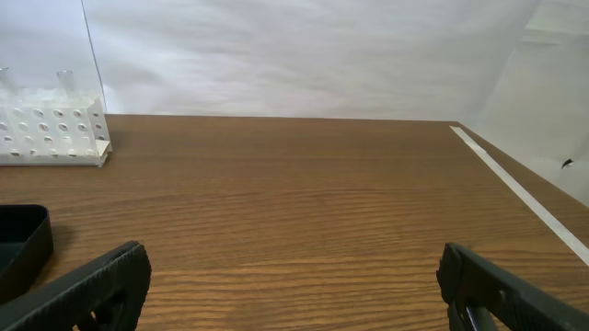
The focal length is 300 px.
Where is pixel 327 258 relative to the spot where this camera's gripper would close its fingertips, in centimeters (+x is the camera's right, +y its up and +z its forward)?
(3.7, -6.8, 22.9)

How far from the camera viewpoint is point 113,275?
0.081m

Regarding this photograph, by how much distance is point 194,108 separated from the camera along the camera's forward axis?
23.48 inches

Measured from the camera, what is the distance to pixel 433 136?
648mm

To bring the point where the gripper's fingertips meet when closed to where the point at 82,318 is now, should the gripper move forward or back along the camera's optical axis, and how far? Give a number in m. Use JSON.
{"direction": "back", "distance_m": 0.029}

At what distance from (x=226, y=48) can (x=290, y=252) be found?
1.305 feet

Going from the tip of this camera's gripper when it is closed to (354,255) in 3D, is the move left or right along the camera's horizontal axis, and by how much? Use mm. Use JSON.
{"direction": "right", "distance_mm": 69}

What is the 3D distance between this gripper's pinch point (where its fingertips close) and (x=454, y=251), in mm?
49

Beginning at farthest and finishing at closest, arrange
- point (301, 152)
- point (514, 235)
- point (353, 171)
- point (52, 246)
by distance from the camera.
point (301, 152), point (353, 171), point (514, 235), point (52, 246)

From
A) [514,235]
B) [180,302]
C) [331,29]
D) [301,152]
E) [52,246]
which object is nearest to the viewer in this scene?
[180,302]

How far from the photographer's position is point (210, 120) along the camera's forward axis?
0.593 m

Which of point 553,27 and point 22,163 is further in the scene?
point 553,27

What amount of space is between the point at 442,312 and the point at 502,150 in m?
0.558

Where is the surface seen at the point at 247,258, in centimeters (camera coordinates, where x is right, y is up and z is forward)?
(-4.9, -9.5, 31.8)

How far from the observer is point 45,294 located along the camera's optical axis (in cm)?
6.4

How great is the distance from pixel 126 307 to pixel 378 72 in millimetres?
632

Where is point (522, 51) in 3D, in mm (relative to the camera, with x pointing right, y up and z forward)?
(487, 250, 636)

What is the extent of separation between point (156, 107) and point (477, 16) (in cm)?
65.5

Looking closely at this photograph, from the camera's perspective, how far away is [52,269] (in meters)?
0.280

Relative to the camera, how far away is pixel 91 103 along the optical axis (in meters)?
0.393

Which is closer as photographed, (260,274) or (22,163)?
(260,274)

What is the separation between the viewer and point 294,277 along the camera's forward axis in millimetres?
304

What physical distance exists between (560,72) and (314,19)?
48.6 cm

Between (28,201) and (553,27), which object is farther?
(553,27)

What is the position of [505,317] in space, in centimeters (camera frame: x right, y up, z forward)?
(4.8, -3.4, 6.8)

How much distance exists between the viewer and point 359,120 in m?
0.675

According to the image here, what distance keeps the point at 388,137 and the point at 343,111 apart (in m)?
0.114
